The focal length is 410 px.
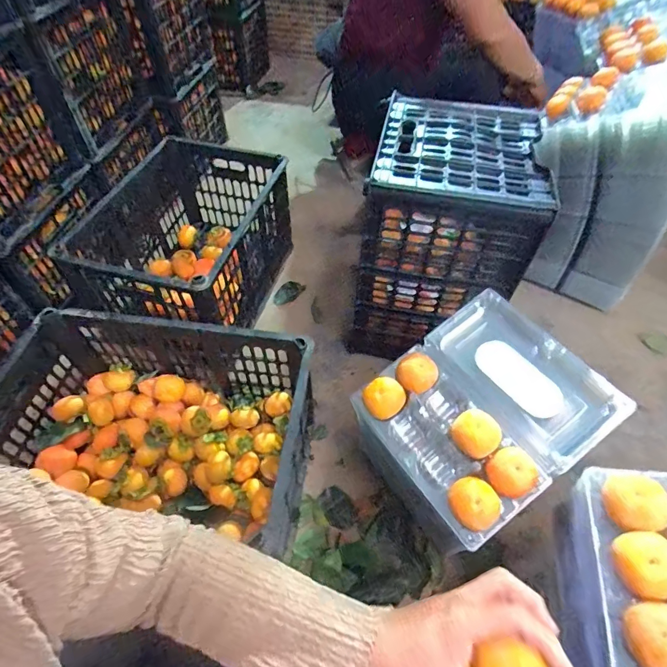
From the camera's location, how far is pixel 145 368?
0.853 m

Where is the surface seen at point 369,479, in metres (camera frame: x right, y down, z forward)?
(0.076, 0.303, 0.841)

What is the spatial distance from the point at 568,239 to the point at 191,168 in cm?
103.3

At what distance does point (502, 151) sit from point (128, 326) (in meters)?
0.749

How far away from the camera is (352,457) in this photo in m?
0.876

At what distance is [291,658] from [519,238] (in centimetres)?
65.0

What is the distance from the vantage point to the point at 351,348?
1.043 metres

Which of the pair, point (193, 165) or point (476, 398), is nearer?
point (476, 398)

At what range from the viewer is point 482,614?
0.283 metres

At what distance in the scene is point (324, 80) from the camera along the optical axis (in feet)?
5.190

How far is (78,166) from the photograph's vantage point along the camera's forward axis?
96.0 centimetres

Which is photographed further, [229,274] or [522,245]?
[229,274]

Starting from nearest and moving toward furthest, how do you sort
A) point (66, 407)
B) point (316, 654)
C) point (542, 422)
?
point (316, 654), point (542, 422), point (66, 407)

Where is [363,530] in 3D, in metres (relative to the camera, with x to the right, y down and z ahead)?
(0.057, 0.376, 0.774)

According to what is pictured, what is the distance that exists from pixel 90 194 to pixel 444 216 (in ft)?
2.826

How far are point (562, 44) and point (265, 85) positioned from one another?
4.084 ft

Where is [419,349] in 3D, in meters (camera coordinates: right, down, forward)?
(0.137, 0.025, 0.640)

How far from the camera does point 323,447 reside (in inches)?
35.45

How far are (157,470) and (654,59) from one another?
143.7cm

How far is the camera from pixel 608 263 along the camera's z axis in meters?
1.029

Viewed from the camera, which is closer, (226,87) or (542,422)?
(542,422)

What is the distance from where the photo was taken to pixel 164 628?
336 mm

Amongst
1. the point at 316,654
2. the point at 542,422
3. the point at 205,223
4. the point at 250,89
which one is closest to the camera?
the point at 316,654
